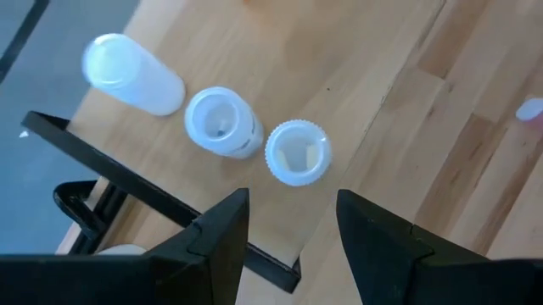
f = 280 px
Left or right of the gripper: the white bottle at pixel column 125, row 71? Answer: left
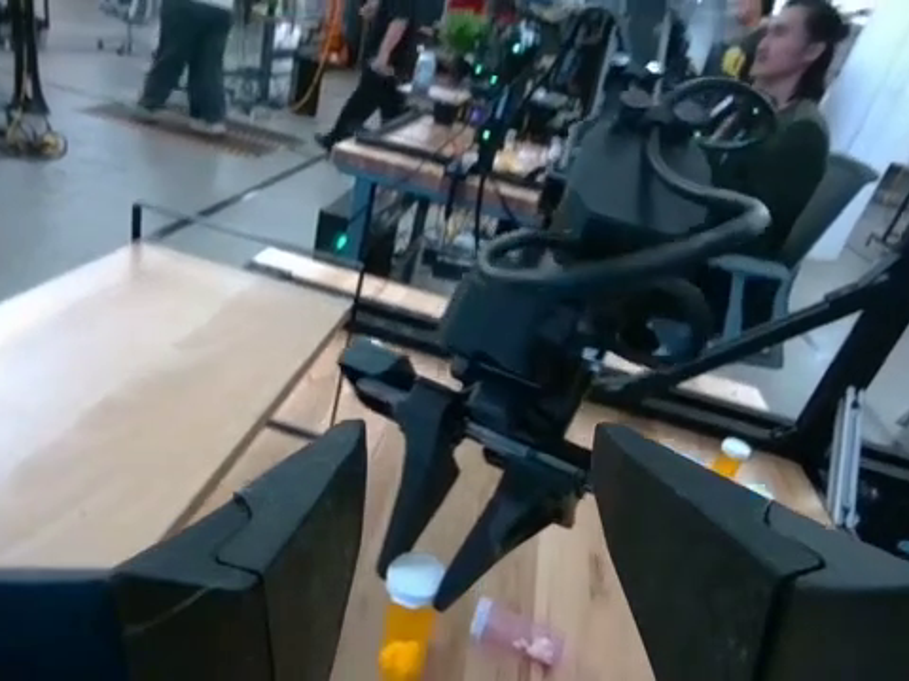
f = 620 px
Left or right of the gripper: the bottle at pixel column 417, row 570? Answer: left
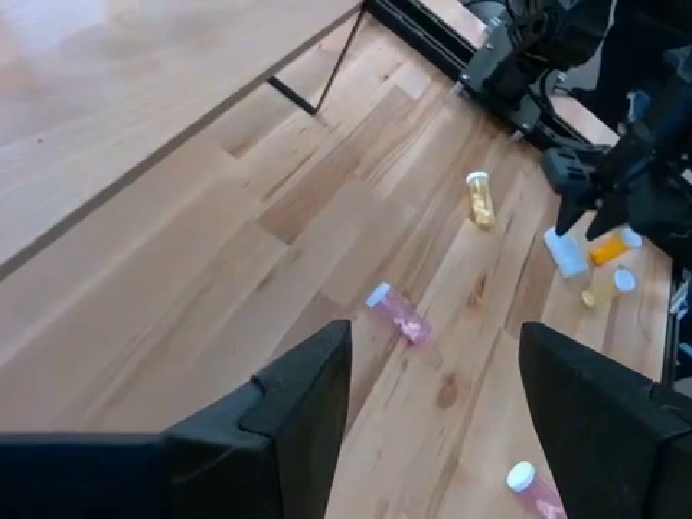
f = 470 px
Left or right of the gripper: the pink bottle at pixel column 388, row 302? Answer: left
